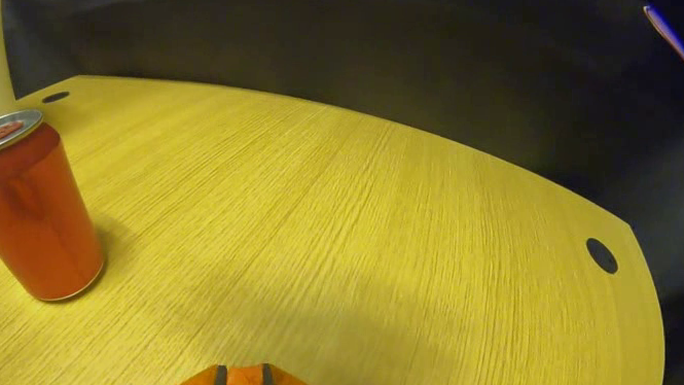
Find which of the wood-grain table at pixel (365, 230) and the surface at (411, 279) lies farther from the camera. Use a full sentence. In terms of distance to the camera, between the wood-grain table at pixel (365, 230) and the surface at (411, 279) the larger belongs to the wood-grain table at pixel (365, 230).
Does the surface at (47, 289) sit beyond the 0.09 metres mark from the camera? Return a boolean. true
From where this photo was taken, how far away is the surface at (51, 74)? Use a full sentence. Along the camera's viewing axis, the surface at (51, 74) is 0.445 metres out.
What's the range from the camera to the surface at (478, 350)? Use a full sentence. The distance between the lens and the surface at (478, 350) is 0.169 metres.
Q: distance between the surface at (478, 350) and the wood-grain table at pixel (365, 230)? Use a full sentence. The actual distance between the surface at (478, 350) and the wood-grain table at pixel (365, 230) is close to 0.125 metres.
